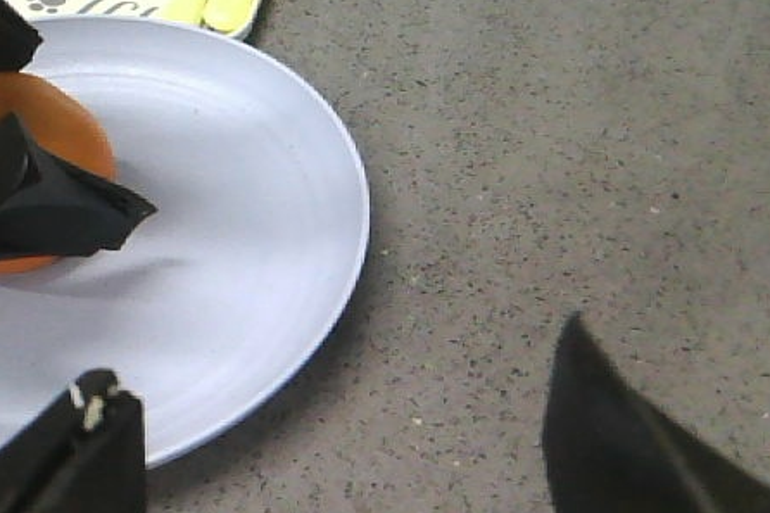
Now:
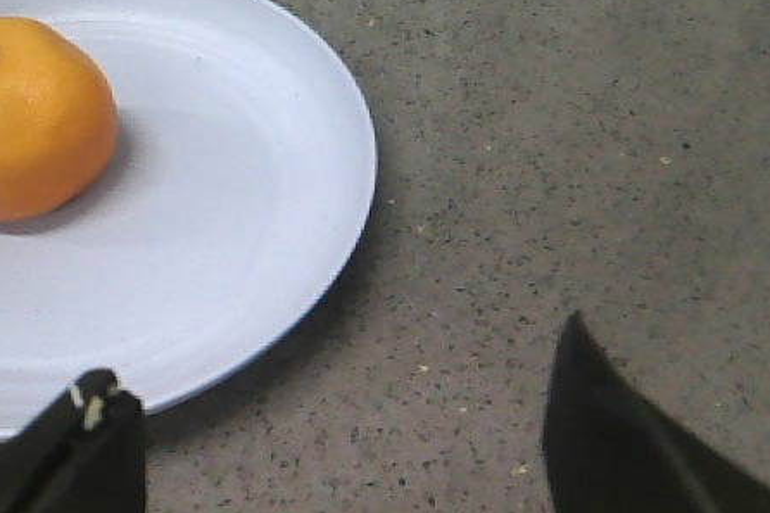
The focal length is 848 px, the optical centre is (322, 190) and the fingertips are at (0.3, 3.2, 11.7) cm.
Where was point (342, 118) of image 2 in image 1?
[336, 168]
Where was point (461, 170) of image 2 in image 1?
[454, 220]
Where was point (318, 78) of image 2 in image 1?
[312, 129]
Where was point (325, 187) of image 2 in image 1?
[319, 238]
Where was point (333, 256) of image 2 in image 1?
[328, 307]
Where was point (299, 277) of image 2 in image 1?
[294, 328]
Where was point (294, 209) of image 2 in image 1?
[289, 260]
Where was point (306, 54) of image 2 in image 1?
[300, 105]
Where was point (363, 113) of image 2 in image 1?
[356, 163]
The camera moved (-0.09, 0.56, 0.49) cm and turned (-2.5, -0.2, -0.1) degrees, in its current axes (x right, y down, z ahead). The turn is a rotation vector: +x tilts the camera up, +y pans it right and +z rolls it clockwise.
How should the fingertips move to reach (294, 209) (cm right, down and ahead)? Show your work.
In image 1: (289, 260)
Lens distortion: small
Without the rotation = (289, 260) rotated by (2.5, 0.2, 0.1) degrees = (292, 223)
Shift in y = 223 - 209 = 14 px
Pixels from centre = 223 - 190 = 33 px
Depth = (focal length × move down - pixels from centre × move ahead) / shift = (848 × 0.56 - 33 × 0.49) / 14 = (474.88 - 16.17) / 14 = 458.71 / 14 = 32.8 cm
Right of the camera = (x - centre x) × depth / focal length = (294 - 322) × 32.8 / 848 = -1.1 cm
Down from the camera = (y - centre y) × depth / focal length = (209 - 190) × 32.8 / 848 = 0.7 cm
Offset = (right, down, depth) - fingertips = (-1.1, 0.7, 32.8) - (0.3, 3.2, 11.7) = (-1.4, -2.5, 21.1) cm
If I closed now, would that point be between the fingertips? no
